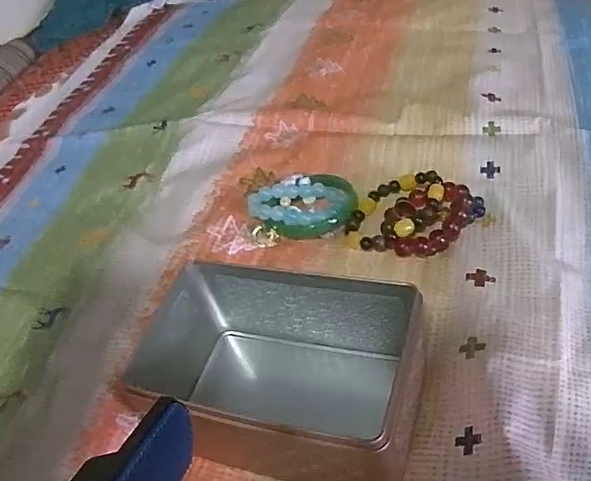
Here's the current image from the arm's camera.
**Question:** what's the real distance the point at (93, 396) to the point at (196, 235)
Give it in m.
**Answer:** 0.147 m or so.

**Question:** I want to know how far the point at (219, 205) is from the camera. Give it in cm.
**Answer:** The camera is 42.1 cm from the point at (219, 205).

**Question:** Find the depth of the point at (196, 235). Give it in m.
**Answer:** Somewhere near 0.398 m.

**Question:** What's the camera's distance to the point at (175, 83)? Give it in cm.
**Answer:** Roughly 60.6 cm from the viewpoint.

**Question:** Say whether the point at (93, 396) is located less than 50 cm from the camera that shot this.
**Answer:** Yes.

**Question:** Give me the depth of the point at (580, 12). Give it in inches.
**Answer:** 22.1 in.

